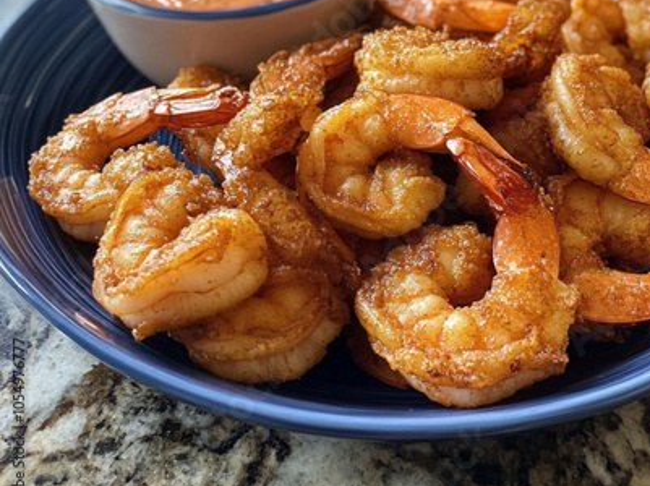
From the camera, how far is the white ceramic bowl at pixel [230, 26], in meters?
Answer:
The camera is 0.439 m from the white ceramic bowl at pixel [230, 26].
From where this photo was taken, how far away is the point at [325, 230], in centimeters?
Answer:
37.7 cm.
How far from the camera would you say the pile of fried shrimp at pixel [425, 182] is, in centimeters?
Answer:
Somewhere near 37.4 cm.
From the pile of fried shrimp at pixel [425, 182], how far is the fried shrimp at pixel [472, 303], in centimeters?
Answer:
3.5 cm or so.
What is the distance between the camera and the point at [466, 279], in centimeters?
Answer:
36.5 cm or so.
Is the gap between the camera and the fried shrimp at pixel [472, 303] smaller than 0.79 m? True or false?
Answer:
true
